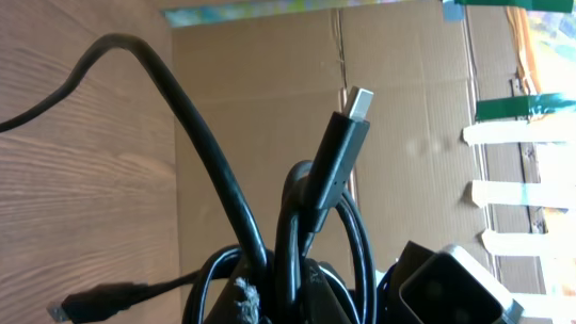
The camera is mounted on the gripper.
Question: distance camera pixel x=475, y=2
(A) 828mm
(B) 1258mm
Answer: A

Question: distance camera pixel x=303, y=228
(A) 33mm
(B) 87mm
(C) 20mm
(D) 53mm
Answer: B

Question: distance camera pixel x=76, y=273
(A) 248mm
(B) 510mm
Answer: B

Question: distance camera pixel x=409, y=208
(A) 371mm
(B) 550mm
(C) 815mm
Answer: C

